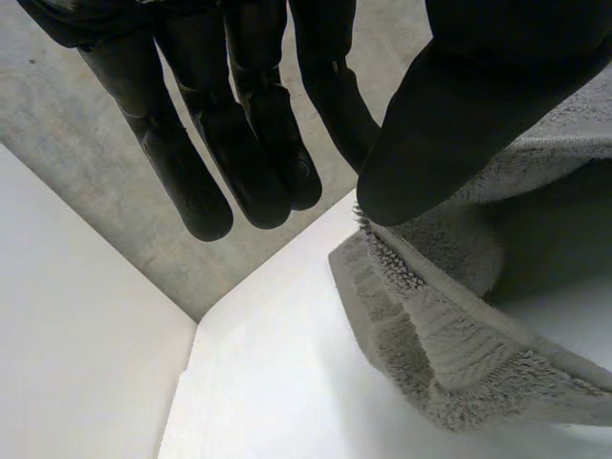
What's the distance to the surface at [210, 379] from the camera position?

~45.5 cm

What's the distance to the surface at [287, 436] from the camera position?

~28.6 cm

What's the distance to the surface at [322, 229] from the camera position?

~61.4 cm

